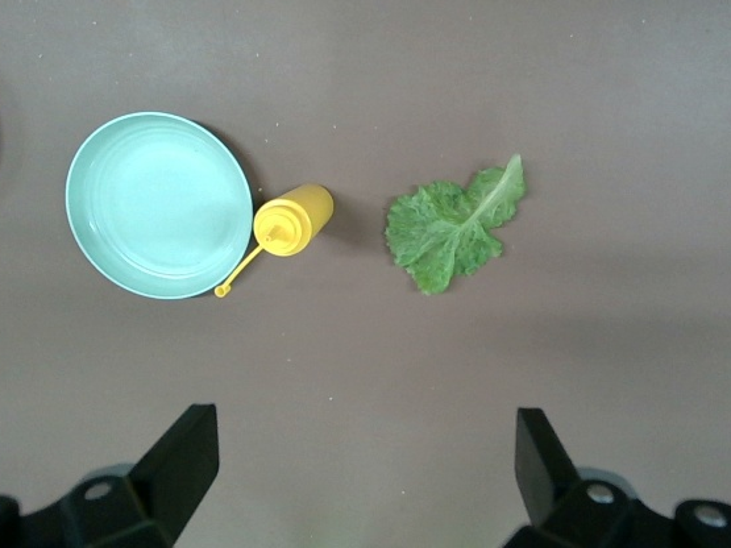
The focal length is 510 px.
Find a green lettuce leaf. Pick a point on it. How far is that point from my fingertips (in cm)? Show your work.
Where the fingertips would meet: pixel (371, 419), depth ≈ 16.4 cm
Green lettuce leaf: pixel (455, 223), depth ≈ 53.4 cm
Ahead = object depth - fingertip depth = 53.4 - 16.4 = 37.0 cm
Right of the fingertips ≈ 6.3 cm
Down from the fingertips ≈ -7.1 cm
Straight-line distance = sqrt(ahead^2 + right^2 + down^2) = sqrt(37.0^2 + 6.3^2 + (-7.1)^2) = 38.2 cm
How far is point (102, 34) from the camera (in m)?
0.521
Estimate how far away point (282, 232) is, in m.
0.403
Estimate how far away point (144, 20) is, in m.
0.517
